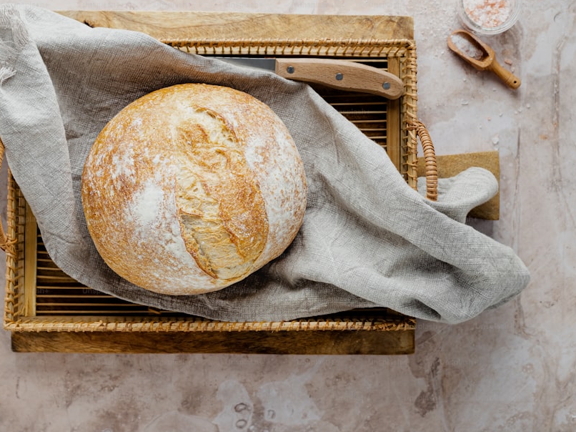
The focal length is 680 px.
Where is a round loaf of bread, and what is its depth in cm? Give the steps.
Pixel: (193, 189)
Edge pixels: (88, 223), (298, 154)
Span in pixels = √((298 − 88)² + (223 − 154)²) = 221 px
Real span ≈ 20.3 cm
Depth = focal length × real span ÷ span in pixels = 680 × 20.3 ÷ 221 = 62.5 cm
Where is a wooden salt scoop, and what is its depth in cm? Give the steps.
Pixel: (479, 56)
Edge pixels: (450, 33), (519, 86)
Span in pixels = √((519 − 450)² + (86 − 33)²) = 87 px
Real span ≈ 9.6 cm
Depth = focal length × real span ÷ span in pixels = 680 × 9.6 ÷ 87 = 75.0 cm
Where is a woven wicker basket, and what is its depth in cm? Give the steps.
Pixel: (152, 329)
Edge pixels: (13, 340), (431, 143)
Span in pixels = √((431 − 13)² + (340 − 143)²) = 462 px
Real span ≈ 49.0 cm
Depth = focal length × real span ÷ span in pixels = 680 × 49.0 ÷ 462 = 72.1 cm
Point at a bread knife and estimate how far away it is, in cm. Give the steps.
Pixel: (326, 74)
Edge pixels: (208, 55), (402, 85)
Span in pixels = √((402 − 208)² + (85 − 55)²) = 196 px
Real span ≈ 20.0 cm
Depth = focal length × real span ÷ span in pixels = 680 × 20.0 ÷ 196 = 69.4 cm
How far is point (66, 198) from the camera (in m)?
0.67
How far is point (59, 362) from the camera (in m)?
0.77
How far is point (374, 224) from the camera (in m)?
0.70
